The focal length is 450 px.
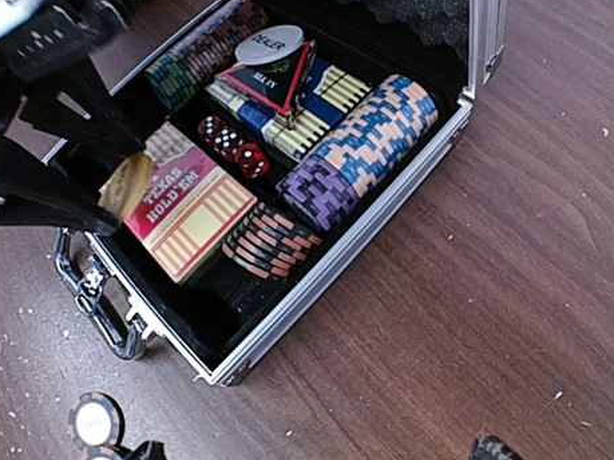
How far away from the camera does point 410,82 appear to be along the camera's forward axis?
9.30 inches

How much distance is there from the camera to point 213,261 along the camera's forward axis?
0.245 m

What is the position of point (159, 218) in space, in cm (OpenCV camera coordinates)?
(-8.6, -0.6, 25.5)

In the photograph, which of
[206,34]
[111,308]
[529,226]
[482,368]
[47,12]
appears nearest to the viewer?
[47,12]

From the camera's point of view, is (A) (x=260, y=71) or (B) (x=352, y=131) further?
(A) (x=260, y=71)

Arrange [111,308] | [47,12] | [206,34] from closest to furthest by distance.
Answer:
[47,12], [111,308], [206,34]

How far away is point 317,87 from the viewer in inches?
10.61

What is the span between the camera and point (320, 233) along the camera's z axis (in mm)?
231

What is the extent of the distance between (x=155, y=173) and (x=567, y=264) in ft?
0.818

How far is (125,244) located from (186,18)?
0.736ft

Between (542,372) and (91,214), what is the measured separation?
0.797ft

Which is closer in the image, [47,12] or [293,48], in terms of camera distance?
[47,12]

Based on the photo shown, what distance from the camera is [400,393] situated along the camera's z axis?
22.0cm

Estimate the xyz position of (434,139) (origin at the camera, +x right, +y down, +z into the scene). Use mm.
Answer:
(68, -49, 235)

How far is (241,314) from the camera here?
245mm

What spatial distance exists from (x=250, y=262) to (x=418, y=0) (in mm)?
164

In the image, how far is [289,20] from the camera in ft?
0.942

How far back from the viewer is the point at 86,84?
0.650 feet

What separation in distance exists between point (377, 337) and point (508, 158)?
135 millimetres

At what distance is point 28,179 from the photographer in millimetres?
168

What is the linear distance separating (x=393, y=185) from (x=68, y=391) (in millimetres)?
235

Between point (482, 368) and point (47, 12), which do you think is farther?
point (482, 368)

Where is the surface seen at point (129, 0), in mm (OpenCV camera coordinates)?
(-59, -75, 129)
